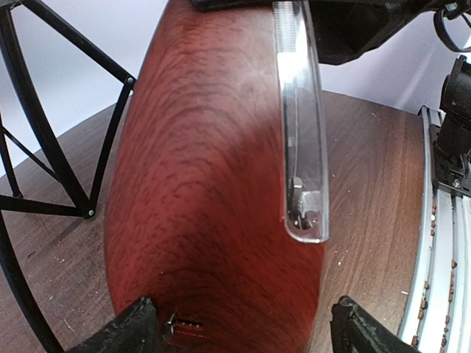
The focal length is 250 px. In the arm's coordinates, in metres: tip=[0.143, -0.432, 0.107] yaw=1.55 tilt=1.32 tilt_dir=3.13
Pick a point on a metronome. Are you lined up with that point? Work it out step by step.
Metronome: pixel (213, 184)
Going straight down, the gripper lands at: (244, 312)
Error right in the image: about -0.007 m
Error up in the image: about 0.024 m
Image right, in the arm's axes = (cos(yaw), sin(yaw)) = (cos(1.55), sin(1.55)) = (0.021, 1.000)
Image up, in the arm's axes = (-sin(yaw), cos(yaw)) = (-1.000, 0.021)
Move = error right * image right + error up * image up = -0.007 * (0.021, 1.000) + 0.024 * (-1.000, 0.021) = (-0.024, -0.006) m
New position = tip + move = (0.143, -0.432) + (-0.024, -0.006) = (0.119, -0.438) m
Length of the move = sqrt((-0.024)^2 + (-0.006)^2) = 0.025 m
Lined up (within 0.02 m)? 0.025 >= 0.02, so no
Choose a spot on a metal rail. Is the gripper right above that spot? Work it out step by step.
Metal rail: pixel (441, 243)
Going straight down, the gripper lands at: (244, 312)
Error right in the image: about 0.207 m
Error up in the image: about 0.079 m
Image right, in the arm's axes = (cos(yaw), sin(yaw)) = (cos(1.55), sin(1.55)) = (0.021, 1.000)
Image up, in the arm's axes = (-sin(yaw), cos(yaw)) = (-1.000, 0.021)
Move = error right * image right + error up * image up = 0.207 * (0.021, 1.000) + 0.079 * (-1.000, 0.021) = (-0.075, 0.209) m
New position = tip + move = (0.143, -0.432) + (-0.075, 0.209) = (0.068, -0.223) m
Length of the move = sqrt((-0.075)^2 + 0.209^2) = 0.222 m
Lined up (within 0.02 m)? 0.222 >= 0.02, so no
